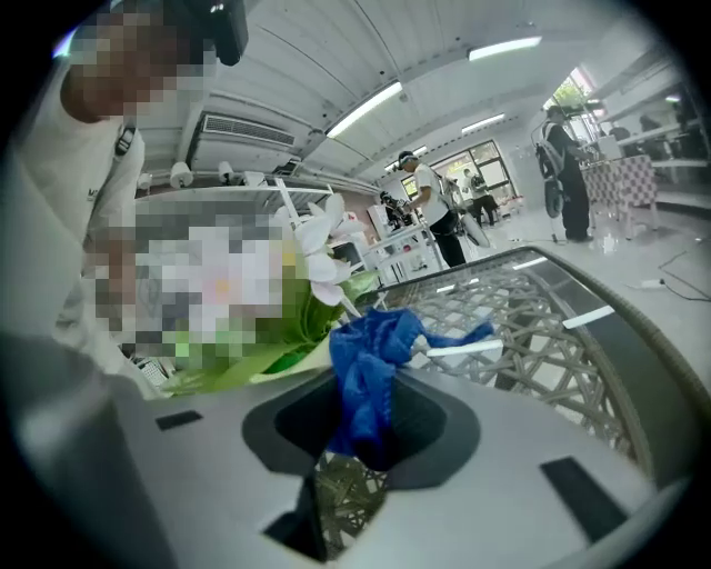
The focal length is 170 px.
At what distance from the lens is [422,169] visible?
1.301 meters

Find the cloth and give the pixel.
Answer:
[373, 366]

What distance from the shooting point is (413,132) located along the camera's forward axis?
2988 mm

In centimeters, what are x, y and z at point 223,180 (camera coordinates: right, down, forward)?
(-139.2, -103.1, 123.9)

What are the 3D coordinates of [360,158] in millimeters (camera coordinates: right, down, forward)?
(-44, -3015, 3501)

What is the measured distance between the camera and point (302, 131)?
1983 millimetres

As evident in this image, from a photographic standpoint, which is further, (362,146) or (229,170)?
(362,146)

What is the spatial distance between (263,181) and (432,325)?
2.168 m

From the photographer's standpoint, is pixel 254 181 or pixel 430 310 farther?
pixel 254 181

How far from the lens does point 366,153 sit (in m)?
3.393

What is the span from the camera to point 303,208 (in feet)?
8.676

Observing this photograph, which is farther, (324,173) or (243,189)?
(324,173)

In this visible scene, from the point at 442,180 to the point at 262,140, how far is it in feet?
7.061

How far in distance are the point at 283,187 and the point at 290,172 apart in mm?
1073

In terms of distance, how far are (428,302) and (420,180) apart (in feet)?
4.782

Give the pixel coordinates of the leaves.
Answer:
(278,335)

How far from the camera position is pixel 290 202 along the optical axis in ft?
5.766

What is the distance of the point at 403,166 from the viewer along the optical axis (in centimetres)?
145.1

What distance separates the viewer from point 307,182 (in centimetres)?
295.3
